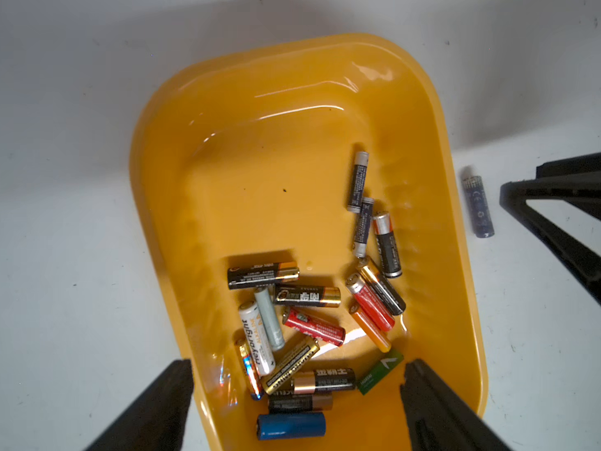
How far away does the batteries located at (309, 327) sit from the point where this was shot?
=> 20.1 cm
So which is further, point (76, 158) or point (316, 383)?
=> Point (316, 383)
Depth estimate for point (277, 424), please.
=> 19.7 cm
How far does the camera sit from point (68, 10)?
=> 16.5 cm
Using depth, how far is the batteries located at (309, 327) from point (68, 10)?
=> 24.7 cm
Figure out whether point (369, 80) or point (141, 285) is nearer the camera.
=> Point (369, 80)
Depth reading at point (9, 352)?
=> 18.0 cm
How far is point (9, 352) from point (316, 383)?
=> 20.4 cm
